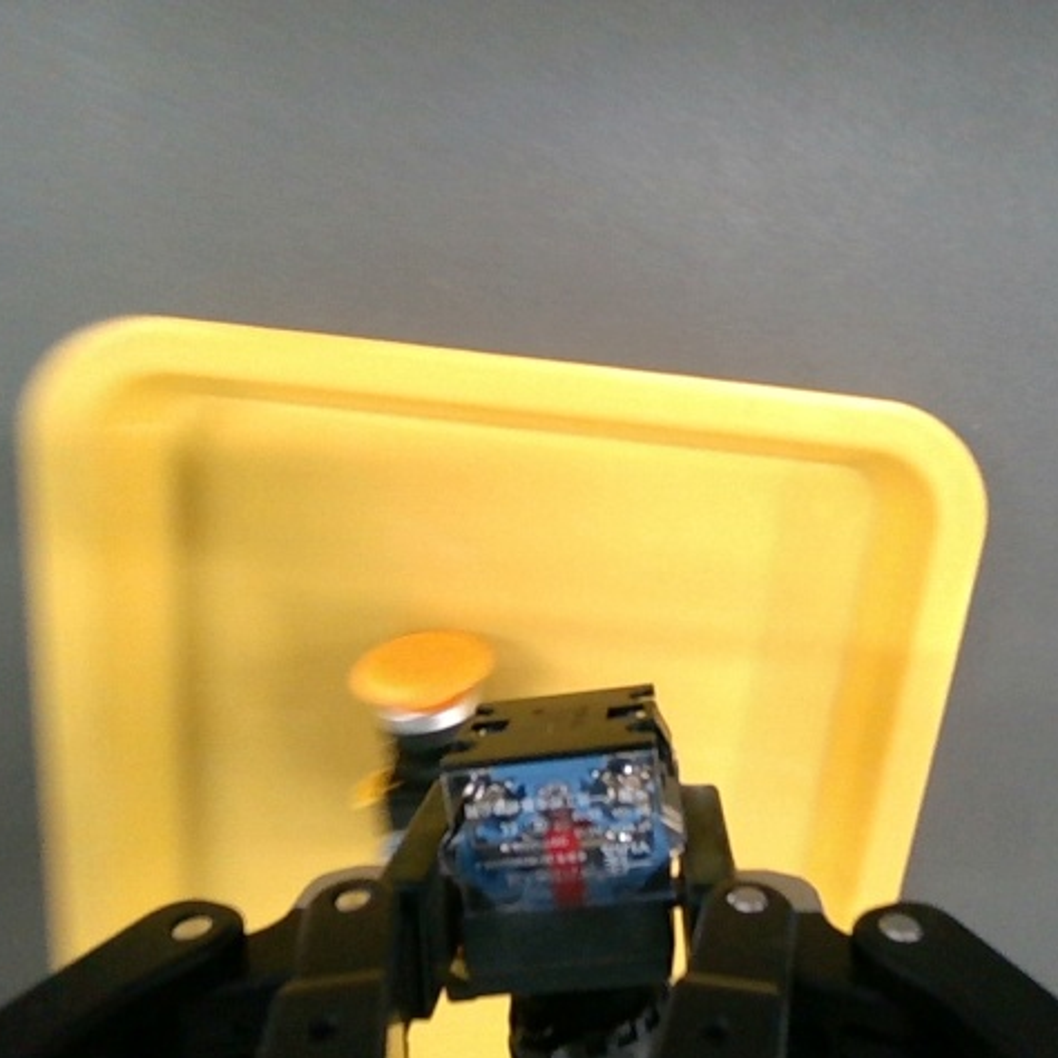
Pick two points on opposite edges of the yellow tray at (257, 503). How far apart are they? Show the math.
True size ~ 27.2 cm
Edges: (34, 640), (967, 601)
Apparent size = sqrt((967 - 34)**2 + (640 - 601)**2) = 934 px
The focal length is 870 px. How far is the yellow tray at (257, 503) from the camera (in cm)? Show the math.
Distance from the camera = focal length * true size / apparent size = 870 * 27.2 / 934 = 25.3 cm
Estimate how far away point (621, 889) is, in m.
0.13
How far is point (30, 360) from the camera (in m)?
0.25
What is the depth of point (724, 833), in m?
0.14
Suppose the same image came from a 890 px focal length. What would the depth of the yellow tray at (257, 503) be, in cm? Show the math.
Distance from the camera = focal length * true size / apparent size = 890 * 27.2 / 934 = 25.9 cm
